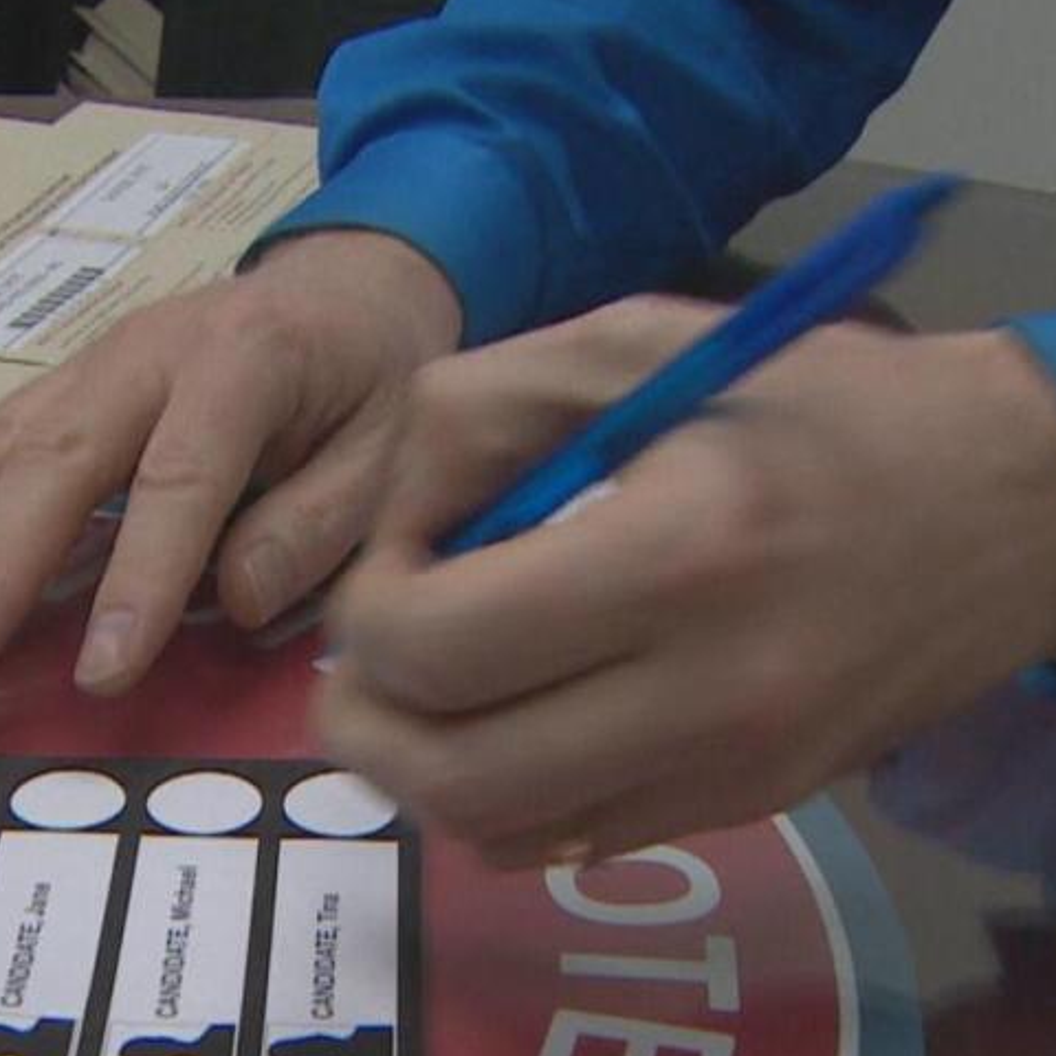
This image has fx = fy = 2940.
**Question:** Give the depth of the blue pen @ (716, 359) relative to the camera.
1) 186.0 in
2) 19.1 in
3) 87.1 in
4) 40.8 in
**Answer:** 2

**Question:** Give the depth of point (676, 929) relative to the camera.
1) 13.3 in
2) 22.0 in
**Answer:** 2

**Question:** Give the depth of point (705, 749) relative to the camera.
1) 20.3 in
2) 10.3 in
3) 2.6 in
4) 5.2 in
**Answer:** 1

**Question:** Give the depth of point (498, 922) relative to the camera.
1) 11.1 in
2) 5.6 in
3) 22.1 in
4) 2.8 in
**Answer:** 3

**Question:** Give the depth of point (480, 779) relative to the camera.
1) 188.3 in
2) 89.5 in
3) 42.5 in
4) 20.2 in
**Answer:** 4

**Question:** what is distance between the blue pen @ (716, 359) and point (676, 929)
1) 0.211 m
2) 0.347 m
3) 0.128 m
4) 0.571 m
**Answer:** 3

